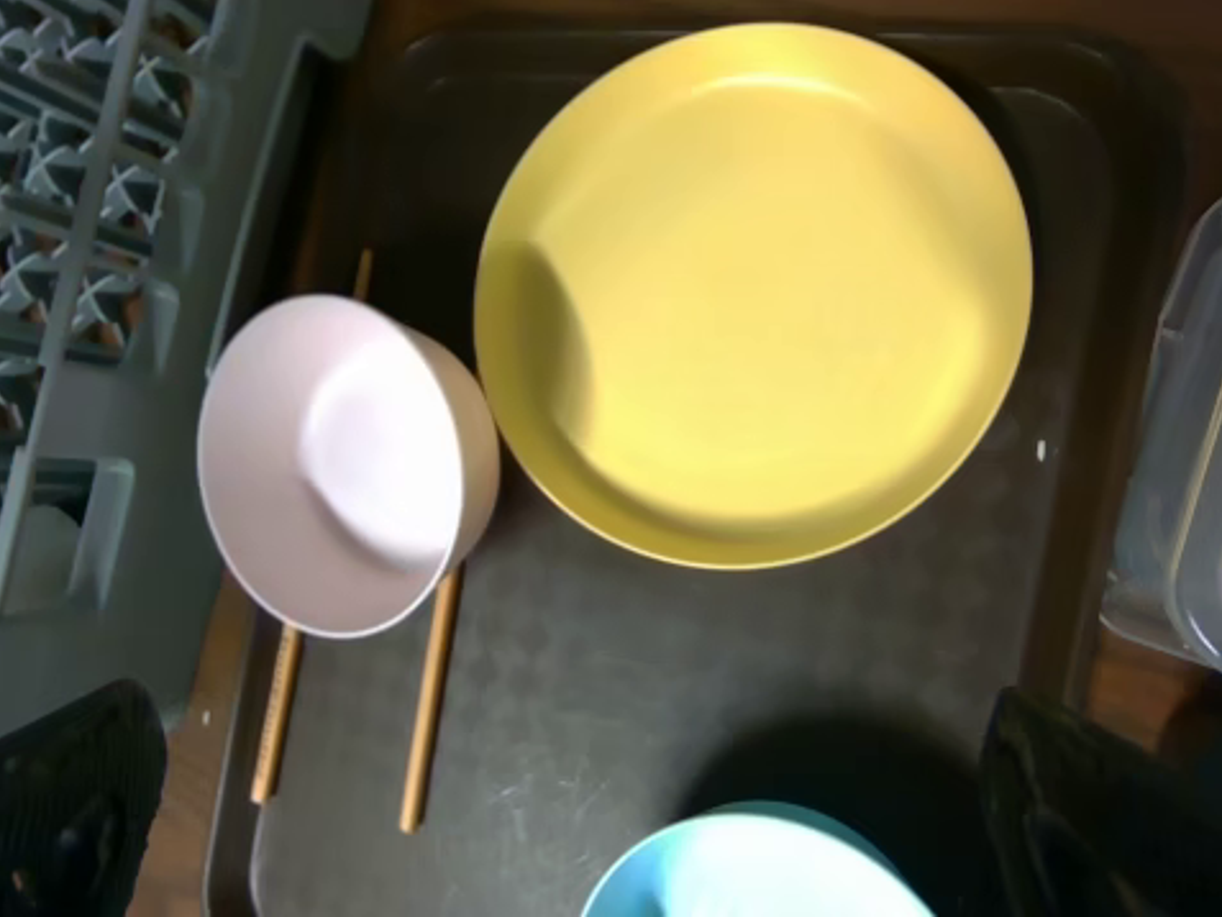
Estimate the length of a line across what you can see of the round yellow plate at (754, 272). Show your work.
Actual size ≈ 18.9 cm
Edge pixels: (477, 297), (1028, 297)
Size in pixels = 1028 - 477 = 551 px
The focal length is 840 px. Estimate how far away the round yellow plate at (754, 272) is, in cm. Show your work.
Distance = focal length · actual size / size in pixels = 840 · 18.9 / 551 = 28.8 cm
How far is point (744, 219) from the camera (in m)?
0.30
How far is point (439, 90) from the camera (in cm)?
34.8
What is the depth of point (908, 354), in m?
0.28
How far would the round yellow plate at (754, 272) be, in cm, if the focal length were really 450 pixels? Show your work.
Distance = focal length · actual size / size in pixels = 450 · 18.9 / 551 = 15.4 cm
